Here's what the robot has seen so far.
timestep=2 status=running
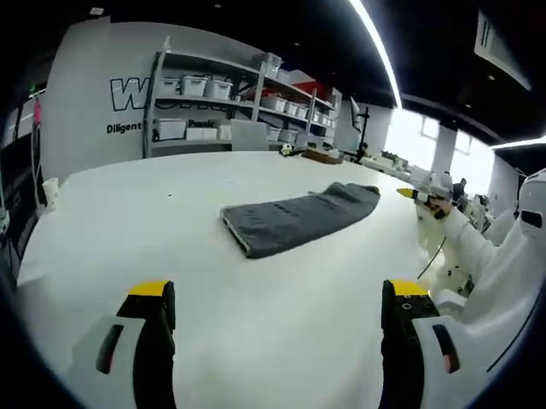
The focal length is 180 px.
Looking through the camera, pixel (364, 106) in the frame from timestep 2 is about 197 inches away.
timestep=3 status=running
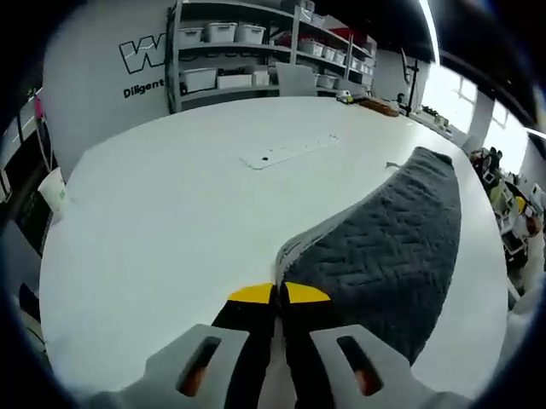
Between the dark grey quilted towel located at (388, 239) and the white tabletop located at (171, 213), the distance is 10 inches.
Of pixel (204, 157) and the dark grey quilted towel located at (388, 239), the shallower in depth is the dark grey quilted towel located at (388, 239).
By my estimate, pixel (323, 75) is 102 inches from the camera.
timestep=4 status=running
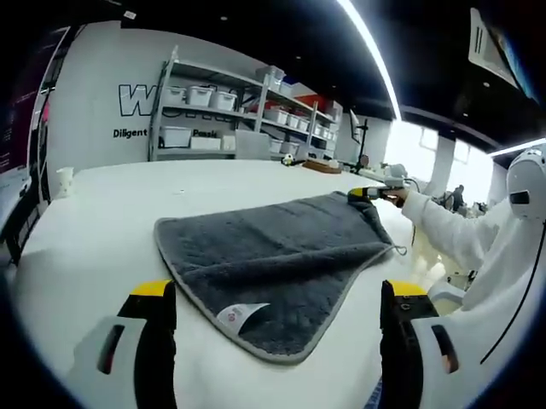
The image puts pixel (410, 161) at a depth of 181 inches.
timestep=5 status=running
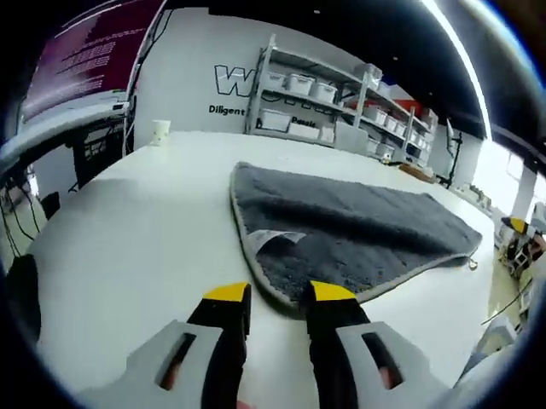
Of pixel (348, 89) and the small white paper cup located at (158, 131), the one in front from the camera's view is the small white paper cup located at (158, 131).
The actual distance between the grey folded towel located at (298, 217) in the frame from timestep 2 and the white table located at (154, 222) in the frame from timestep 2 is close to 13 inches.
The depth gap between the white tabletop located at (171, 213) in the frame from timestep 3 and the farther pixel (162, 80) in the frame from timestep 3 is 50 inches.
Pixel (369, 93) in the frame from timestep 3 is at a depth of 43 inches.
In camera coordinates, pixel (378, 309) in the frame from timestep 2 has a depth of 8 inches.
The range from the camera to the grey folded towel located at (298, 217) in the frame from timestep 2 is 17 inches.
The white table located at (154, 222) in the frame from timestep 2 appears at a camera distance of 13 inches.
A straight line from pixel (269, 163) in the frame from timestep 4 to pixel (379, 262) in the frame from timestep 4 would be 46 inches long.
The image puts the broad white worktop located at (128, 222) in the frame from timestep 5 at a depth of 6 inches.
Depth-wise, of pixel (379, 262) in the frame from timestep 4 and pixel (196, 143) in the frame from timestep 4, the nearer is pixel (379, 262) in the frame from timestep 4.
